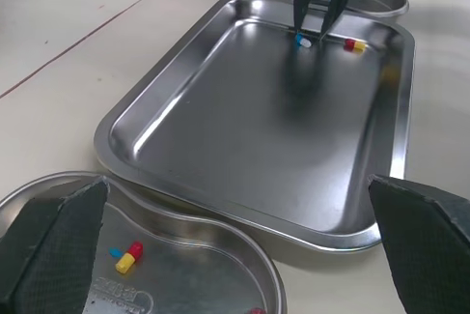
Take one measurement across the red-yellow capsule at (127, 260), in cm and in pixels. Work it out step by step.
Real size: about 2.0 cm
Edge pixels: (119, 271), (141, 244)
Size in the image = sqrt((141 - 119)^2 + (271 - 244)^2) = 35 px
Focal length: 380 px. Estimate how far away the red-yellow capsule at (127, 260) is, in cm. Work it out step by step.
Distance = focal length * real size / size in the image = 380 * 2.0 / 35 = 21.7 cm
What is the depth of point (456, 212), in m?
0.071
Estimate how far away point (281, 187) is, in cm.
26.8
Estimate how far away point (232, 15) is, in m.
0.431
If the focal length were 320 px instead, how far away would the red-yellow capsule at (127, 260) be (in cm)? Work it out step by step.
Distance = focal length * real size / size in the image = 320 * 2.0 / 35 = 18.3 cm
